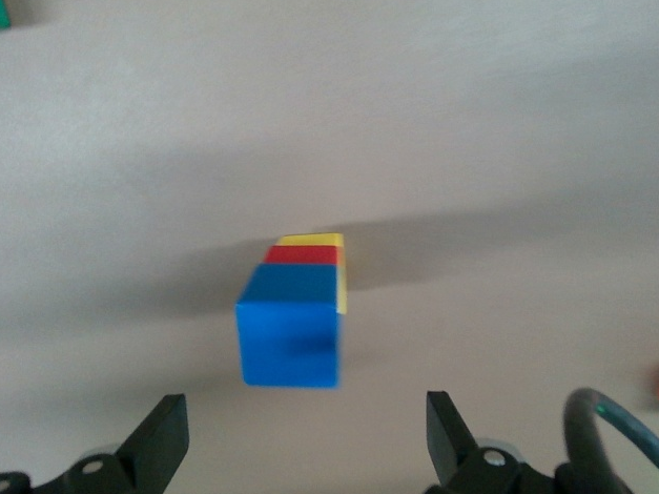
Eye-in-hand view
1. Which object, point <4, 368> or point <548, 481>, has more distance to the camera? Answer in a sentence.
The more distant is point <4, 368>.
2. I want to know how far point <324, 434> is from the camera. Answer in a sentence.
I'd say 413 mm.
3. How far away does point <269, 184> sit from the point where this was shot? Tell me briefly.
Somewhere near 321 mm.
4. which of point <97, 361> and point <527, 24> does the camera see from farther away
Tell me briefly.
Probably point <97, 361>.
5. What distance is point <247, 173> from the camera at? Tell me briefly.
Looks like 319 mm.
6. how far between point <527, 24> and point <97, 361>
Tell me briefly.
Around 459 mm, point to point.
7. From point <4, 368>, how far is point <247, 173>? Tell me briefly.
~320 mm
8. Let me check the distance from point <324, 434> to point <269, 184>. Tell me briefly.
Looks like 261 mm.
